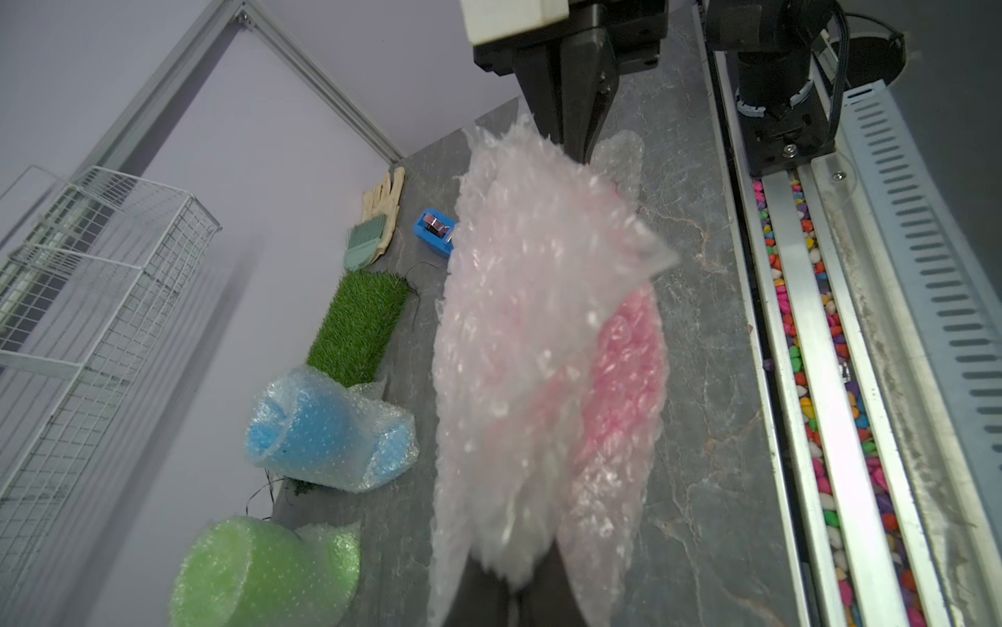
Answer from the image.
Prompt: To put the bubble wrap located at x=329, y=436 at the image centre by turning the camera, should the camera turn left or right?
(a) left (b) right
Response: a

Prompt: Cropping away the half of the image with the bubble wrap located at x=329, y=436, which half would be kept, left or right?
(a) right (b) left
Response: a

